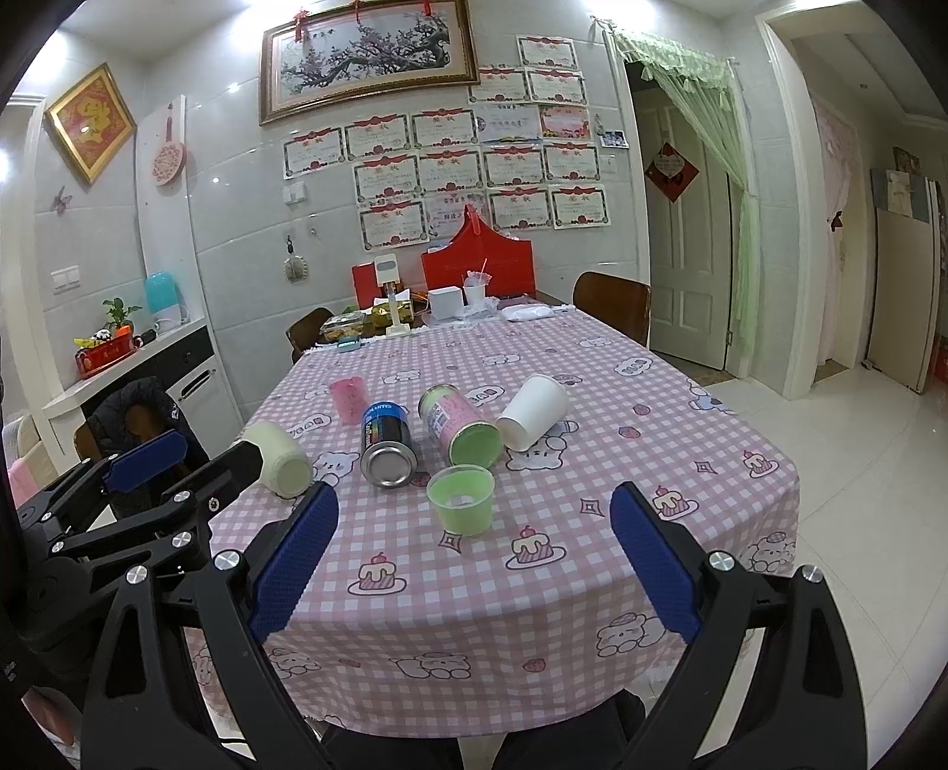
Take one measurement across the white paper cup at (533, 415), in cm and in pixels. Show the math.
Physical size: about 6.1 cm
Endpoints: (514, 396), (548, 430)
Apparent size = sqrt((548 - 514)^2 + (430 - 396)^2) = 48 px
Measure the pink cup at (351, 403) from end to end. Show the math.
Physical size: about 7.8 cm
Endpoints: (345, 378), (357, 425)
Apparent size = sqrt((357 - 345)^2 + (425 - 378)^2) = 49 px
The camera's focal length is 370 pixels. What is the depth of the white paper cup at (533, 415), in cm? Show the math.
Distance from the camera = focal length * physical size / apparent size = 370 * 6.1 / 48 = 47.0 cm
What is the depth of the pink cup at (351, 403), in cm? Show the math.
Distance from the camera = focal length * physical size / apparent size = 370 * 7.8 / 49 = 58.9 cm
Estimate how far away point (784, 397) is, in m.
1.666
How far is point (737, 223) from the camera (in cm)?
164.0
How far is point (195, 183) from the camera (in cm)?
112.8
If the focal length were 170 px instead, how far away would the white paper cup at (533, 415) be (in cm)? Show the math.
Distance from the camera = focal length * physical size / apparent size = 170 * 6.1 / 48 = 21.6 cm
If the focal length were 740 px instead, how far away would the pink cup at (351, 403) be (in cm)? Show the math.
Distance from the camera = focal length * physical size / apparent size = 740 * 7.8 / 49 = 117.8 cm
